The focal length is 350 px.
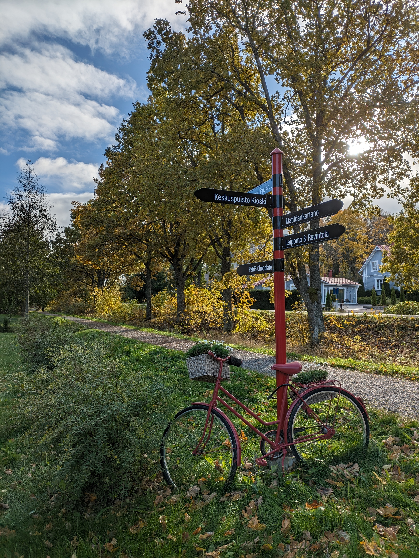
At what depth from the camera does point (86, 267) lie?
124 ft

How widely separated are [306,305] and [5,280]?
19.7 meters

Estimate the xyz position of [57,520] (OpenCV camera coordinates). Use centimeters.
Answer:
(-111, 176, 251)

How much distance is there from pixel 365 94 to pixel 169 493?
11405mm

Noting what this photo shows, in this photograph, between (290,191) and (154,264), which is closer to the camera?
(290,191)

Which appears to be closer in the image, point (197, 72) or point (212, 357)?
point (212, 357)

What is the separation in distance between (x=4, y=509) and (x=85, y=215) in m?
20.2

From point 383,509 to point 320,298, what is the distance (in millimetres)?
9530

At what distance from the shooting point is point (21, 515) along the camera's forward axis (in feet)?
8.59

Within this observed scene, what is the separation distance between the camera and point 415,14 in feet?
32.5

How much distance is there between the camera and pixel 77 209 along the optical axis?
106 feet

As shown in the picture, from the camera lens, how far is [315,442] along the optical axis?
3.30m

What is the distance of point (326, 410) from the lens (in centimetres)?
316

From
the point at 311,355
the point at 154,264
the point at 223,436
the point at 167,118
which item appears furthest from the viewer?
the point at 154,264

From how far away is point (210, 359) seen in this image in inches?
116

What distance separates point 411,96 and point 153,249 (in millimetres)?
12551

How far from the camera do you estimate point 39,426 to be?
9.21 ft

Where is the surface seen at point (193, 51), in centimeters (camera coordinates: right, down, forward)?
(-53, -743, 1129)

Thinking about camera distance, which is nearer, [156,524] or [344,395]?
[156,524]

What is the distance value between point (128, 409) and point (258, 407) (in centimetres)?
267

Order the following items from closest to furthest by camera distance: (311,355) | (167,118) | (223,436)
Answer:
1. (223,436)
2. (311,355)
3. (167,118)

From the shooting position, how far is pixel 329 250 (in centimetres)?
5416

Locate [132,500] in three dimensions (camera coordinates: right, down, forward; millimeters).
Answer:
(-602, 1737, 2699)
